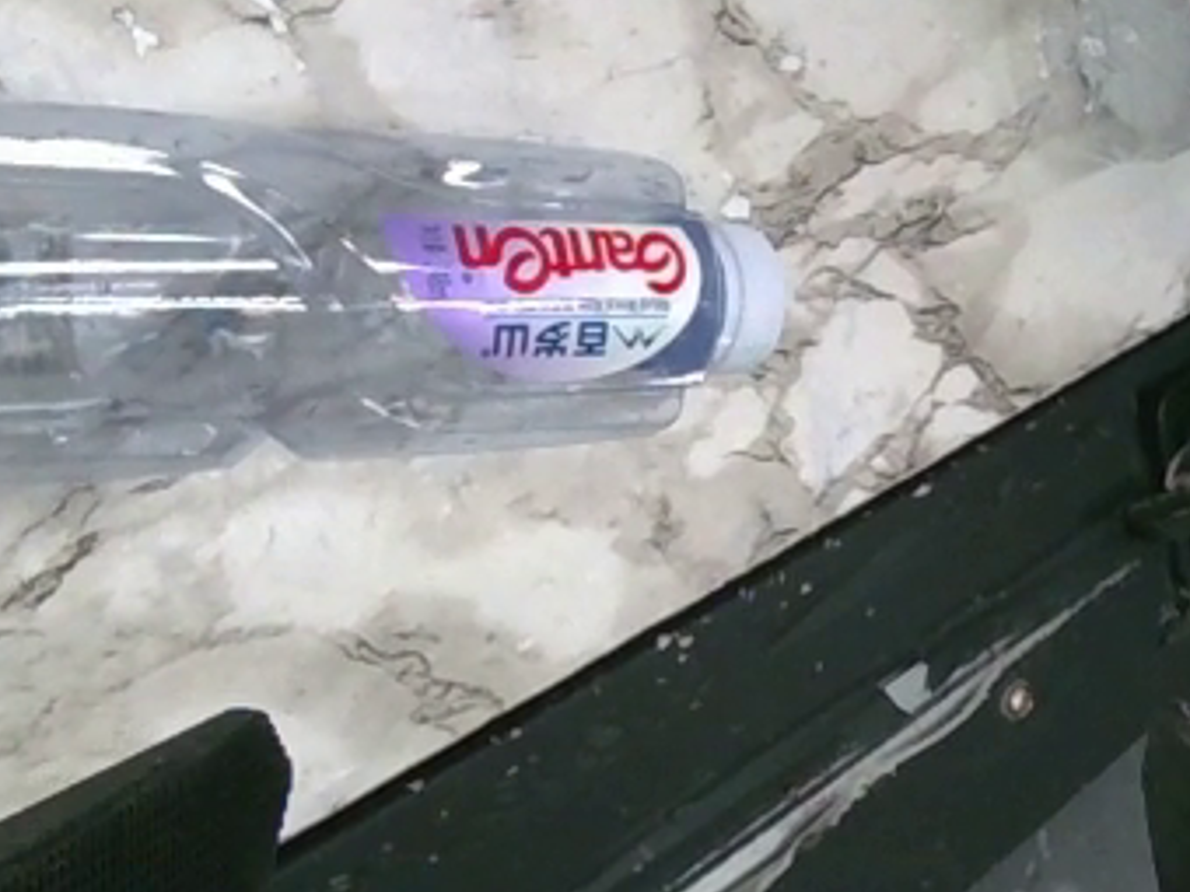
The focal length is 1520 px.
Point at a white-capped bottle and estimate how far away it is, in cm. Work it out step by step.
Pixel: (43, 292)
Opposite edges: (245, 127), (245, 446)
Span in the image = 446 − 127 = 319 px
Real span ≈ 4.8 cm
Distance = focal length × real span / span in the image = 1520 × 4.8 / 319 = 22.9 cm
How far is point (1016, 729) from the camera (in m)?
0.449
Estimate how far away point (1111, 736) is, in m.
0.483
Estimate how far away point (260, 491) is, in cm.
28.6
